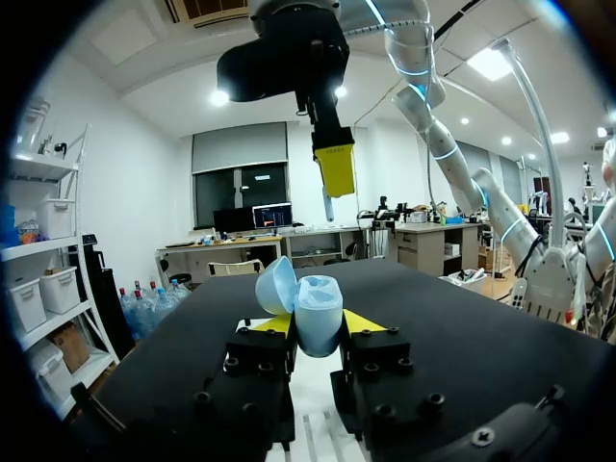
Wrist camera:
Find the distance between the point at 264,362 and the case near 313,312.
Answer: Around 0.04 m.
Find the distance between the point at 366,119 and the point at 436,189.
Answer: Around 1.67 m.
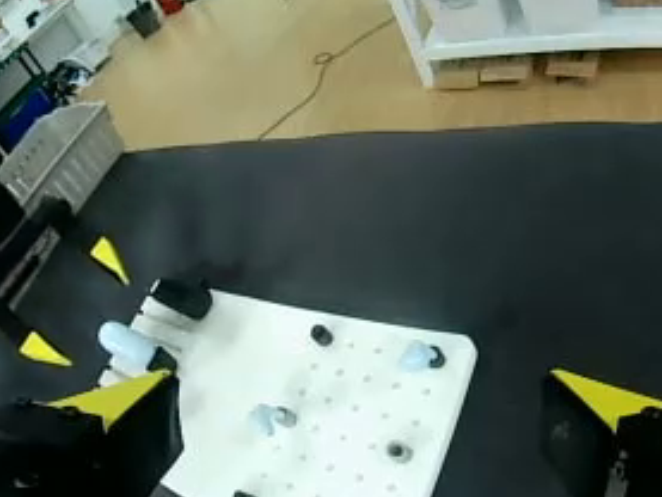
Find the distance between the point at 201,151 and the board near 328,450.
Answer: Around 0.41 m.
Find the distance between the point at 524,166 and the point at 108,48.
Answer: Around 4.97 m.
